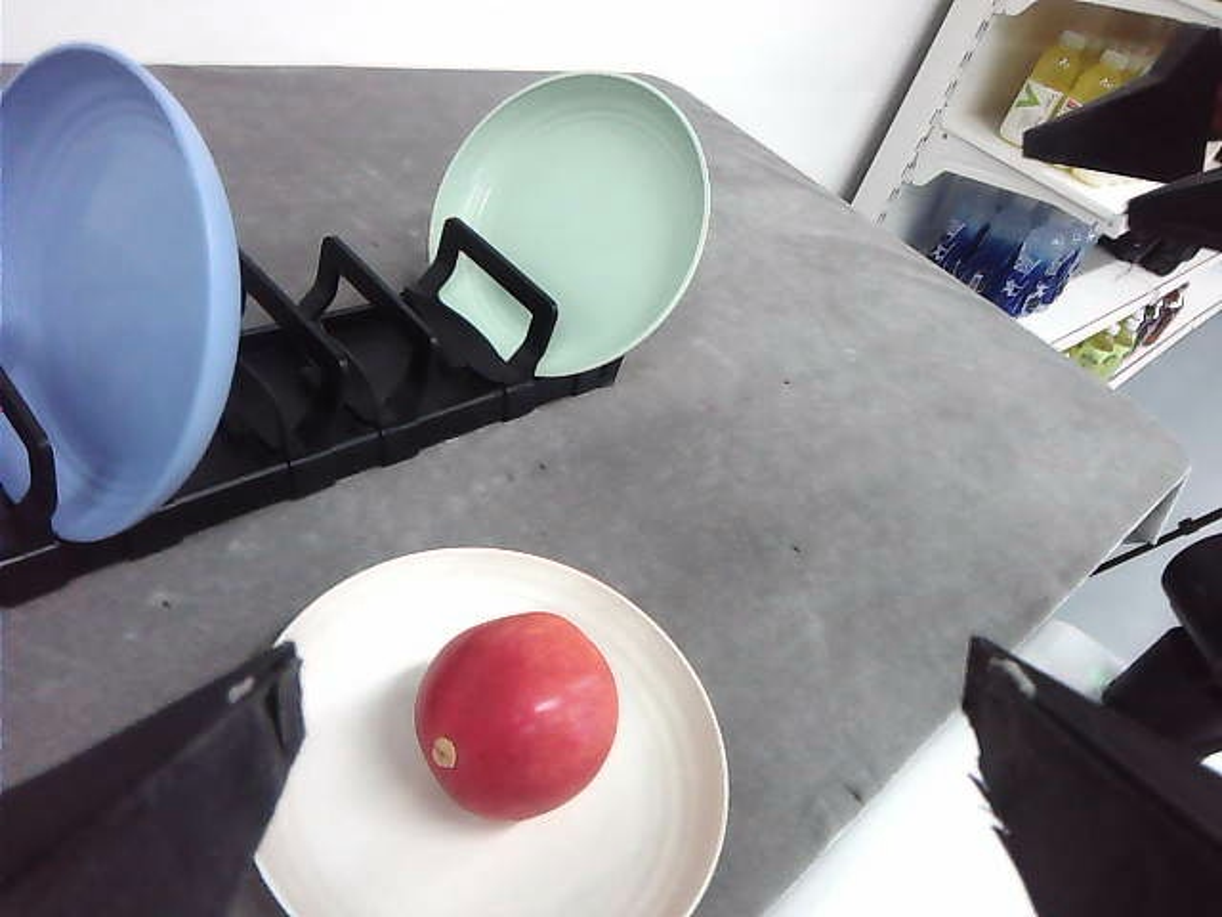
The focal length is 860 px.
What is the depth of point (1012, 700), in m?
0.108
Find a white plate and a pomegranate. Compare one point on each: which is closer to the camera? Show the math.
White plate: at (659, 709), depth: about 41.6 cm
Pomegranate: at (518, 713), depth: about 31.5 cm
Comparison: 31.5 < 41.6
Closer to the camera: pomegranate
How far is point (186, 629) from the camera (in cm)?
38.0
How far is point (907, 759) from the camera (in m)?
0.454
